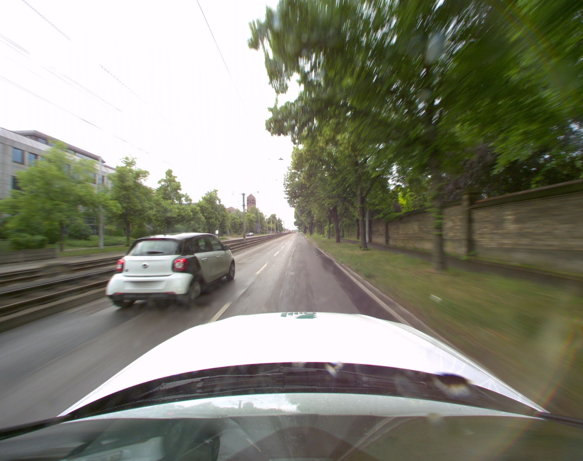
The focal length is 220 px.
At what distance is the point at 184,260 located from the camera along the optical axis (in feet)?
13.9

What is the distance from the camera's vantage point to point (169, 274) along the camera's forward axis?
3717 millimetres

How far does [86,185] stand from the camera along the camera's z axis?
18875 millimetres

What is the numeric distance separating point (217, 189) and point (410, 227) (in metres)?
46.4

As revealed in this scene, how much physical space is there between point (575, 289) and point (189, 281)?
316 inches

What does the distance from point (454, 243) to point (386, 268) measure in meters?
5.73

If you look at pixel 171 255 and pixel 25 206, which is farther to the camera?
pixel 25 206

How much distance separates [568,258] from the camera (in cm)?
603

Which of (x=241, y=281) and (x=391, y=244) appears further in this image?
(x=391, y=244)

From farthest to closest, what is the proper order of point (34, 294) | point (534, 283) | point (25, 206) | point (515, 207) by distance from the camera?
1. point (25, 206)
2. point (515, 207)
3. point (34, 294)
4. point (534, 283)

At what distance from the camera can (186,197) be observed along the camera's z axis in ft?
120

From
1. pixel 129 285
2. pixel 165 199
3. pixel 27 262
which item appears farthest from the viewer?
pixel 165 199

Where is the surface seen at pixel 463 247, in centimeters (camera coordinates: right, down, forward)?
(724, 80, 942)

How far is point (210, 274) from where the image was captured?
531cm

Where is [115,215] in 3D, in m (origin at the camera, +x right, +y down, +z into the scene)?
(-20.53, -1.50, 24.82)

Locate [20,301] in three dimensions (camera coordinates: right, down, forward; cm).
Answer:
(-646, 167, 512)

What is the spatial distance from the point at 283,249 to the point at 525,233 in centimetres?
1314

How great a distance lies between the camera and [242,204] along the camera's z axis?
32.9 meters

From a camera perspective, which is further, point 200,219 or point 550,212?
point 200,219

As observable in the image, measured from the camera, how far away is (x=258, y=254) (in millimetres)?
13770

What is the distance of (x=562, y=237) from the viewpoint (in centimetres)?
619

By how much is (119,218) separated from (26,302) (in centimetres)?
2503

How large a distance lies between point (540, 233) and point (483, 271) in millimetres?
2780
